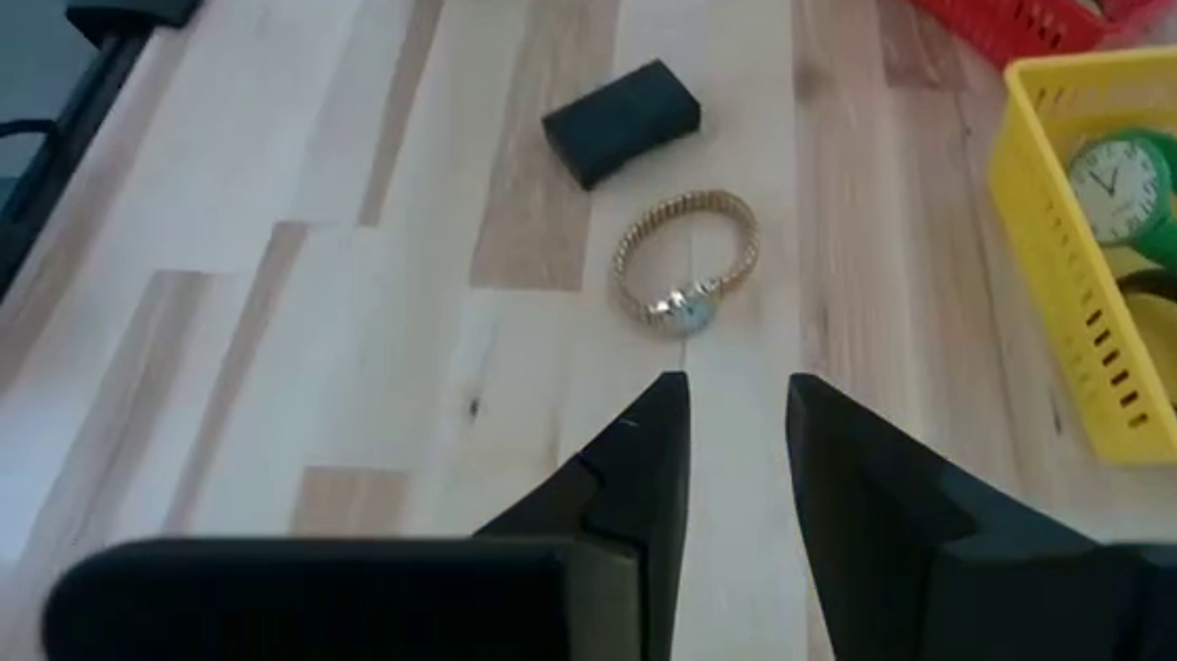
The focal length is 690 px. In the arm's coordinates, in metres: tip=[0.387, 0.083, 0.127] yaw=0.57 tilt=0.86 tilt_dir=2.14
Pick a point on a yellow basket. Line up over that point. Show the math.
Yellow basket: pixel (1148, 251)
Where the gripper would land: (708, 540)
Offset right in the picture ~ 0.169 m
Offset up in the picture ~ 0.100 m
Picture right, in the arm's axes = (cos(yaw), sin(yaw)) = (cos(0.57), sin(0.57)) = (0.842, 0.540)
Picture up, in the arm's axes = (-sin(yaw), cos(yaw)) = (-0.540, 0.842)
Move = offset right * picture right + offset up * picture up = 0.169 * (0.842, 0.540) + 0.100 * (-0.540, 0.842) = (0.088, 0.175) m
New position = tip + move = (0.387, 0.083) + (0.088, 0.175) = (0.475, 0.258) m
Distance to move = sqrt(0.088**2 + 0.175**2) = 0.196 m
Lined up already (within 0.02 m)? 0.196 >= 0.02, so no
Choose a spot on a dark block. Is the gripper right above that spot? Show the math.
Dark block: pixel (620, 121)
Where the gripper would land: (708, 540)
Offset right in the picture ~ -0.035 m
Offset up in the picture ~ 0.166 m
Picture right, in the arm's axes = (cos(yaw), sin(yaw)) = (cos(0.57), sin(0.57)) = (0.842, 0.540)
Picture up, in the arm's axes = (-sin(yaw), cos(yaw)) = (-0.540, 0.842)
Move = offset right * picture right + offset up * picture up = -0.035 * (0.842, 0.540) + 0.166 * (-0.540, 0.842) = (-0.119, 0.121) m
New position = tip + move = (0.387, 0.083) + (-0.119, 0.121) = (0.268, 0.204) m
Distance to move = sqrt((-0.119)**2 + 0.121**2) = 0.170 m
Lined up (within 0.02 m)? 0.170 >= 0.02, so no
